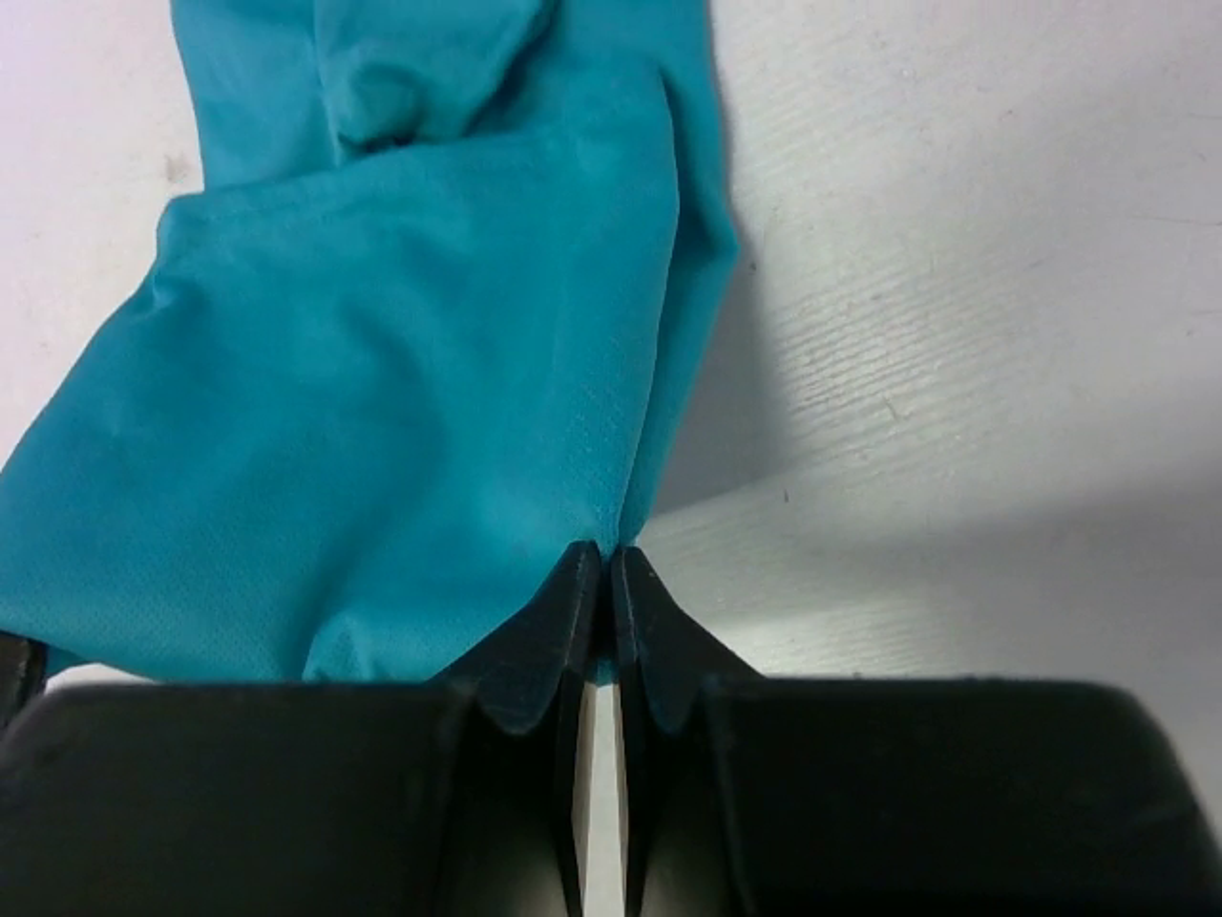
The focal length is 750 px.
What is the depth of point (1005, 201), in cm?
19.5
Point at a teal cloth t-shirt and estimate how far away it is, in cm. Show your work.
Position in the image: (392, 373)
Edges: (94, 340), (705, 340)
Size in the image = 705 - 94 = 611 px
Real size ≈ 18.8 cm
Depth = focal length · real size / size in the image = 750 · 18.8 / 611 = 23.1 cm
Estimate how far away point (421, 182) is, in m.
0.24
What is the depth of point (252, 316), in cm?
24.3
